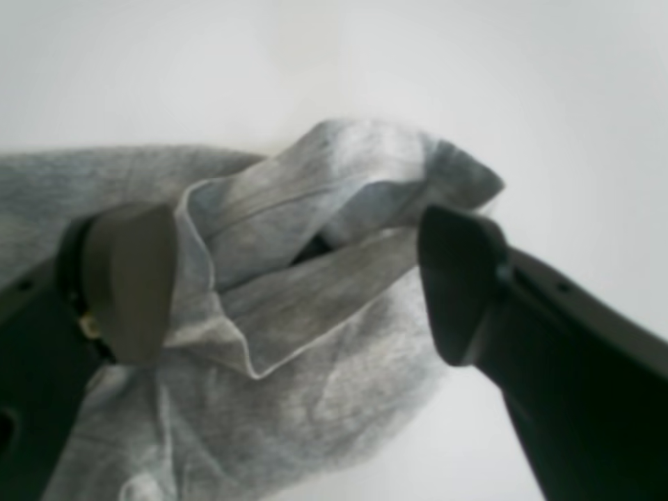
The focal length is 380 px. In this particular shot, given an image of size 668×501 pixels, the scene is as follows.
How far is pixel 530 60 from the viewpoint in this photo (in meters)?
0.207

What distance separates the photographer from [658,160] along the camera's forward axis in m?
0.208

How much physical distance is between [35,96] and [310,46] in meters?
0.131

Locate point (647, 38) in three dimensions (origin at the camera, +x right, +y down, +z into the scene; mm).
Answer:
(165, -112, 218)

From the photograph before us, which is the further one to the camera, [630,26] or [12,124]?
[630,26]

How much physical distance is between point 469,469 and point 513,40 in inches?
8.40

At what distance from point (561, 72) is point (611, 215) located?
77 millimetres

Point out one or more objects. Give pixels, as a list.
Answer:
- T-shirt (294, 277)

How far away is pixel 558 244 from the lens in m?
0.196

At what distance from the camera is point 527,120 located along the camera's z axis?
20.2 centimetres

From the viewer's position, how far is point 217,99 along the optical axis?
173 mm

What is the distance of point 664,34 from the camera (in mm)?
219

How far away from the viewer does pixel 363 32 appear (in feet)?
0.628

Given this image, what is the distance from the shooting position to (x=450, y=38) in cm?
20.0

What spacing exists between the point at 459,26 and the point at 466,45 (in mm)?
10

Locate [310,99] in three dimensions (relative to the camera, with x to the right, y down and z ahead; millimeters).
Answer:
(-12, -72, 181)
